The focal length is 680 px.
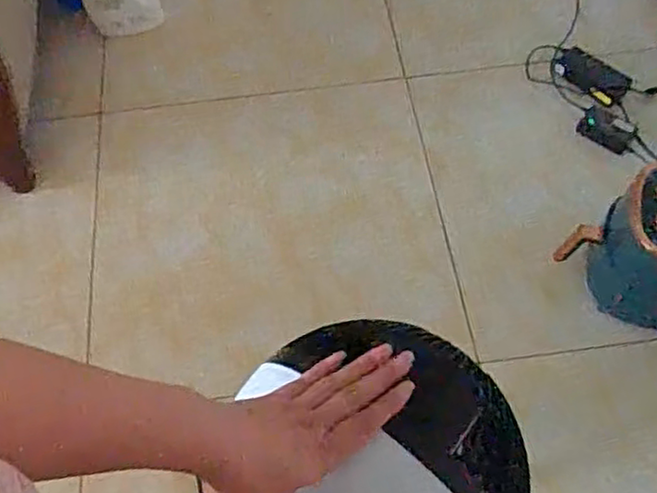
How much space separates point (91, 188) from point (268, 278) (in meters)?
0.460

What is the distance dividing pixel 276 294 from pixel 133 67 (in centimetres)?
70.9

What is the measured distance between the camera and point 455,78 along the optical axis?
5.208 ft

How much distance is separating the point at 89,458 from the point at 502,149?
4.067 ft

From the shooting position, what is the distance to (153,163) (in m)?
1.558

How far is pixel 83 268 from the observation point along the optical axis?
1473mm

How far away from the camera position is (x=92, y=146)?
5.162 feet

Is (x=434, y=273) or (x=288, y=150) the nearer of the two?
(x=434, y=273)

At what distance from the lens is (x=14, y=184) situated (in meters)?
1.510

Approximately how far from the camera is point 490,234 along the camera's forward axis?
4.549 ft

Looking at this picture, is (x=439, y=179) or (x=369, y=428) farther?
(x=439, y=179)

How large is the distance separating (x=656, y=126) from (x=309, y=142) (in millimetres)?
746

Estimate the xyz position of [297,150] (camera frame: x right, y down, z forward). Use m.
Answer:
(-0.070, -0.219, 1.536)

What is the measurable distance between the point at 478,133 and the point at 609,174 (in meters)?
0.285

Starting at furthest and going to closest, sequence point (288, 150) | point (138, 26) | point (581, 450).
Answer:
point (138, 26)
point (288, 150)
point (581, 450)

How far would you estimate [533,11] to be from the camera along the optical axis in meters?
1.640

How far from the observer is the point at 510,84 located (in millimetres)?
1561

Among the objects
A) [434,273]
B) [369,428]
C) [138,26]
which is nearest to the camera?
[369,428]

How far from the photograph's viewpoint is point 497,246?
1.375m

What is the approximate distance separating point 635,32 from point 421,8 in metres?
0.507

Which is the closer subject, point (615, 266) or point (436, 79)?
point (615, 266)

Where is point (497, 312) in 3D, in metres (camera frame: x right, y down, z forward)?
(0.334, 0.130, 1.334)

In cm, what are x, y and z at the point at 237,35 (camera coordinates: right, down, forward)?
(-23.5, -54.6, 175.3)
